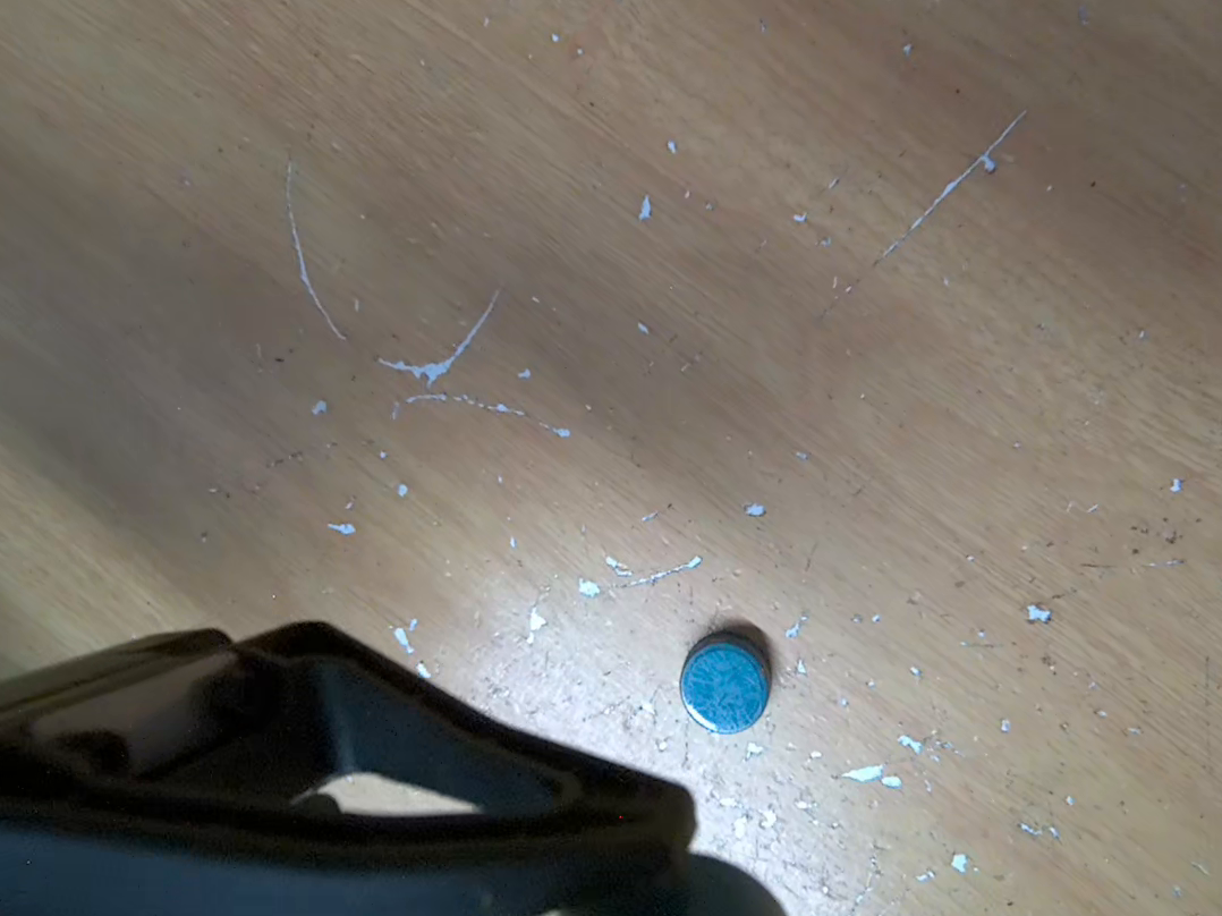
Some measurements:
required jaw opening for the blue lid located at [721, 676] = 3.1 centimeters.
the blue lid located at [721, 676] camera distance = 27.6 centimeters.
